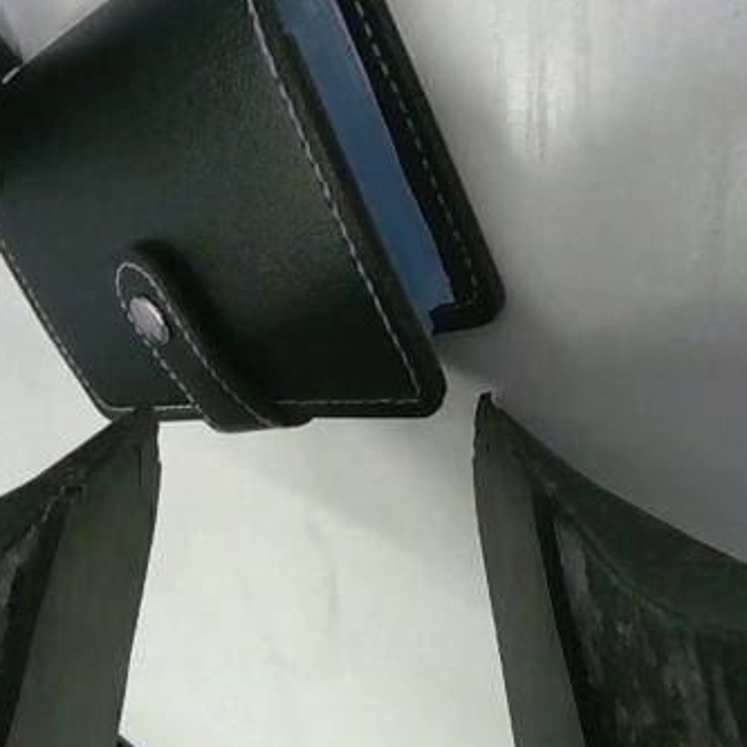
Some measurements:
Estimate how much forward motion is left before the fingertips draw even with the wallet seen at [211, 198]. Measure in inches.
About 0.8 in
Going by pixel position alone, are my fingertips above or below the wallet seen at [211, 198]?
Below
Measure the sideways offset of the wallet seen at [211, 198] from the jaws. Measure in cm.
Left: 1.5 cm
